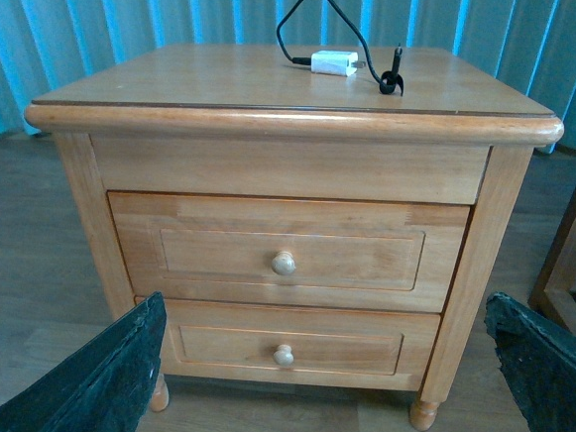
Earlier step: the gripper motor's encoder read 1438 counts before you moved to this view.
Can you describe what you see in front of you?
A light wooden cabinet with two knobbed drawers stands on a grey plank floor before a blue curtain, with a small white object and a black cable on top.
How far away does the honey-wood cabinet at (79, 179) sit from the point where this was shot (cm)?
39.8cm.
At what distance from the camera does point (321, 85) appear (cm)?
41.0cm.
What's the range from the camera to the white adapter at (334, 63) (cm)?
45.2cm.
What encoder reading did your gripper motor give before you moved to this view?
1438 counts
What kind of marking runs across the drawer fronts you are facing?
Wood grain
